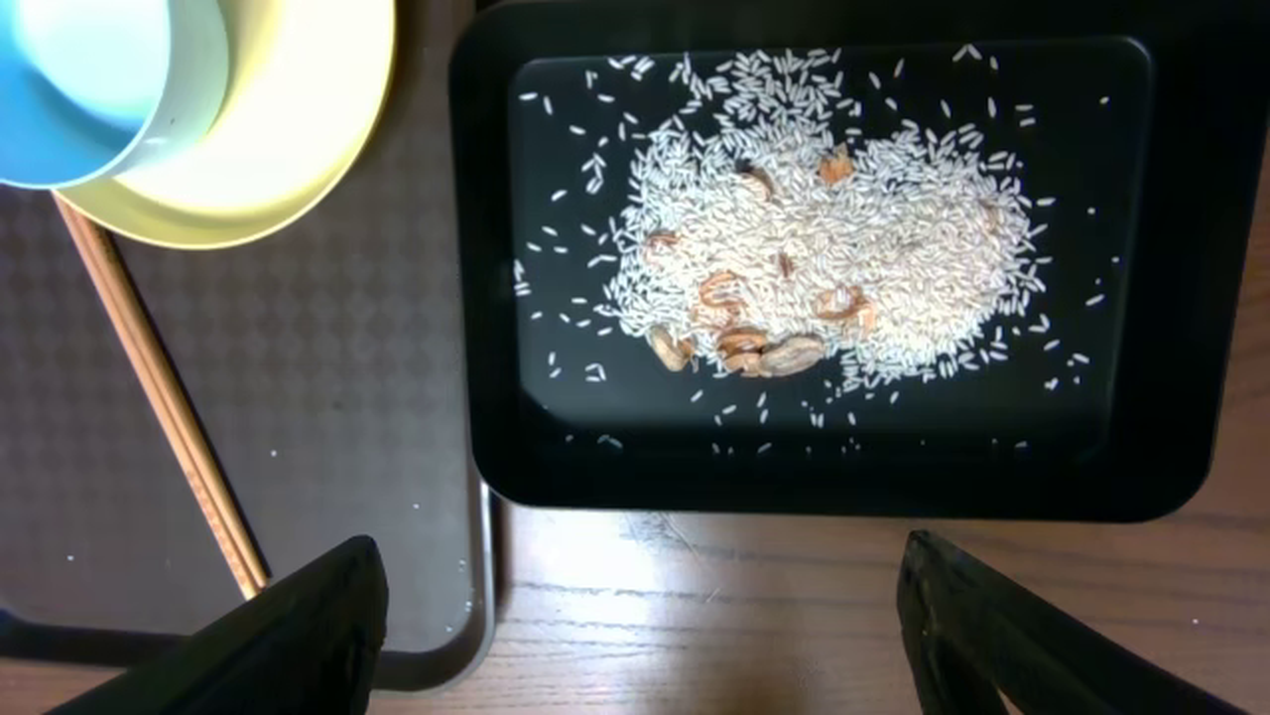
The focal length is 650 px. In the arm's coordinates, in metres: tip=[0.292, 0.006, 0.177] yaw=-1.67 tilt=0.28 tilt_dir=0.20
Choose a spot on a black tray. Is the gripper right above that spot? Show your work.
Black tray: pixel (479, 298)
Spot straight below the gripper: (668, 368)
Gap right in the image ≈ -0.075 m
Gap up in the image ≈ 0.031 m
Image right, in the arm's axes = (cos(yaw), sin(yaw)) = (cos(-1.67), sin(-1.67)) = (-0.099, -0.995)
Image up, in the arm's axes = (-sin(yaw), cos(yaw)) = (0.995, -0.099)
Move = gap right * image right + gap up * image up = -0.075 * (-0.099, -0.995) + 0.031 * (0.995, -0.099) = (0.038, 0.072) m
New position = tip + move = (0.292, 0.006) + (0.038, 0.072) = (0.330, 0.078) m
Distance to move = sqrt(0.038^2 + 0.072^2) = 0.081 m
Lined up (within 0.02 m)? 0.081 >= 0.02, so no
